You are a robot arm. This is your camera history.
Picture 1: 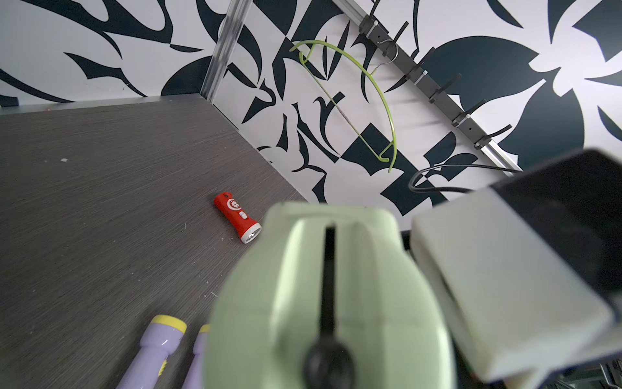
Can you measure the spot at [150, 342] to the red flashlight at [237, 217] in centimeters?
23.6

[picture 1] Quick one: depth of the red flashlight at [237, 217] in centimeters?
47.1

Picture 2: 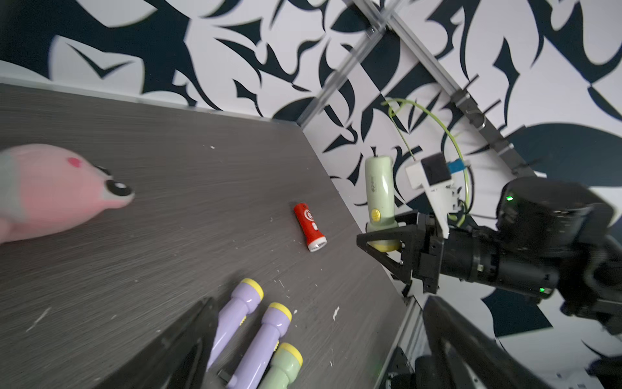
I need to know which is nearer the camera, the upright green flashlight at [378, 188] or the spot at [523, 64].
upright green flashlight at [378, 188]

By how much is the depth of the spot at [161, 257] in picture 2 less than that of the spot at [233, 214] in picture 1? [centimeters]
13.4

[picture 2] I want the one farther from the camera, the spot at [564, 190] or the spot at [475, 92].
spot at [475, 92]

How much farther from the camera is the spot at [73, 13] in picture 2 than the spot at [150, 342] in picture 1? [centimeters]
5.1

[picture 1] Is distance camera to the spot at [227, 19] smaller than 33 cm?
No

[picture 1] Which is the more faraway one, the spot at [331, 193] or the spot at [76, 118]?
spot at [331, 193]

